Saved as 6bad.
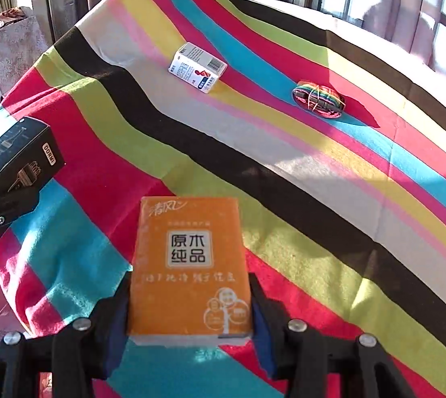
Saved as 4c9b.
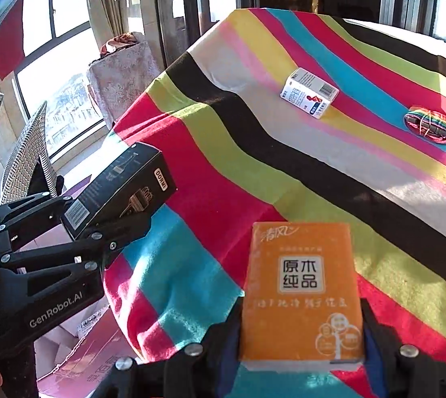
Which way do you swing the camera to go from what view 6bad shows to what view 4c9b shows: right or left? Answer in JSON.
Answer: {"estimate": "left"}
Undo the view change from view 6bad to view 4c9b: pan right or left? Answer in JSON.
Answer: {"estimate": "right"}
